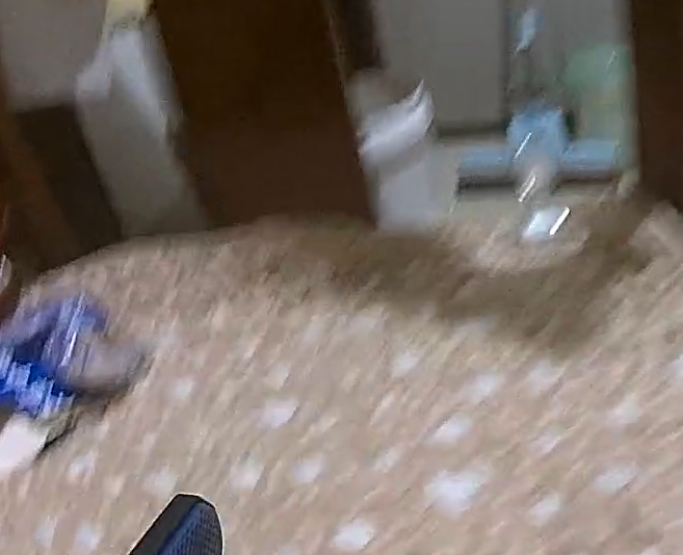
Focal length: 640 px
1. Which object lies further away from the lens, the spot at pixel <427, 141> or the spot at pixel <519, 146>?
the spot at pixel <519, 146>
2. distance camera the spot at pixel <90, 421>
Give it in meters.
0.295 meters
3. depth from camera for the spot at pixel <96, 415>
Give it in meters.
0.299 meters
4. Tell me how far into the scene the spot at pixel <222, 231> sits, measured from the camera. Give it in meters.
0.346 meters
5. Which object lies further away from the lens, the spot at pixel <651, 354> or the spot at pixel <227, 419>?
the spot at pixel <227, 419>
